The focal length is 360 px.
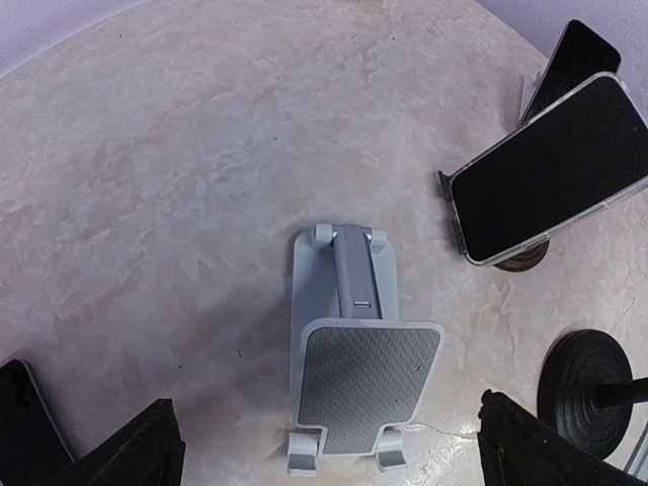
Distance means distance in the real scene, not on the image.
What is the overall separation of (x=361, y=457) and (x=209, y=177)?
0.210 m

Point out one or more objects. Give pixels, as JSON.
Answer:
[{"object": "clear case", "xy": [552, 167]}]

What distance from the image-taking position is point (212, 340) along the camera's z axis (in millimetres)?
200

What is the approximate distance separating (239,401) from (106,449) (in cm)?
13.2

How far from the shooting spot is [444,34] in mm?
373

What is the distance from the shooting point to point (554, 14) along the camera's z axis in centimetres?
40.8

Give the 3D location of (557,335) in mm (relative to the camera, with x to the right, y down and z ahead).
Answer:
(182, 72, 234)

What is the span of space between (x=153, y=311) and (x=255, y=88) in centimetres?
20.0

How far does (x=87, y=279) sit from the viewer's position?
200 mm

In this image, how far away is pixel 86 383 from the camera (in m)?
0.175

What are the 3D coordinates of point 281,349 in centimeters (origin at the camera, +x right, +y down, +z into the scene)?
(-2.5, 6.3, 20.5)

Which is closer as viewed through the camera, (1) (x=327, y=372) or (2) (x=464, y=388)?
(1) (x=327, y=372)

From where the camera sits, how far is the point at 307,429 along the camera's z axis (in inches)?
7.32

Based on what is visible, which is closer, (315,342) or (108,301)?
(315,342)

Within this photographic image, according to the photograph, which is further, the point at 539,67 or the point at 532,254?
the point at 539,67

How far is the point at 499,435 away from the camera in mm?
79

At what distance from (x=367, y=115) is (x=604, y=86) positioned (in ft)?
0.623

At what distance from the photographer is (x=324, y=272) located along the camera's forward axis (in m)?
0.220
